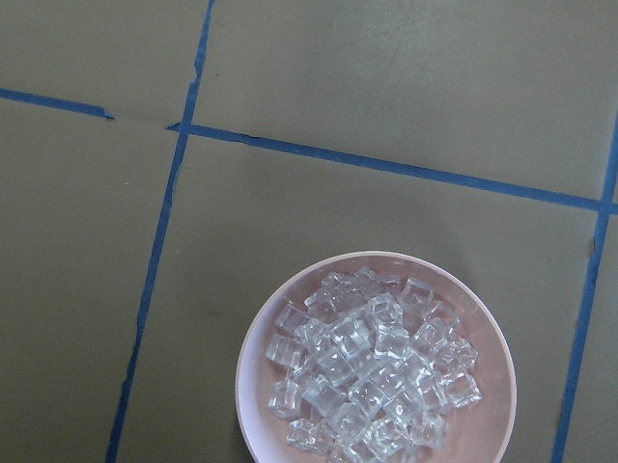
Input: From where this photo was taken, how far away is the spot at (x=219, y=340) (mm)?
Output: ~429 mm
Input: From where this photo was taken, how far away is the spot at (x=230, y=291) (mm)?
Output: ~430 mm
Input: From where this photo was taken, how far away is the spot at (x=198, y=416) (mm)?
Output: ~427 mm
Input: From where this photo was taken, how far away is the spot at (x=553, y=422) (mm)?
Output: ~403 mm
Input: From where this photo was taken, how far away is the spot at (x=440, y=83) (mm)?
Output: ~425 mm
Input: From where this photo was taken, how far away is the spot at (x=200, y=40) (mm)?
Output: ~444 mm
